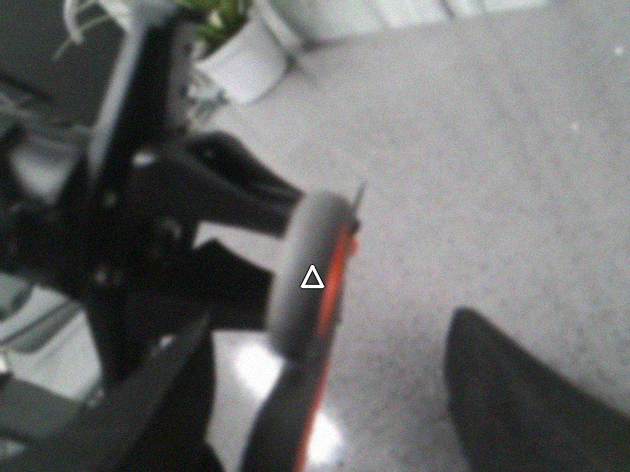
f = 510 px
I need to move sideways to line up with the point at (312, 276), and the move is 0.5 centimeters to the left.
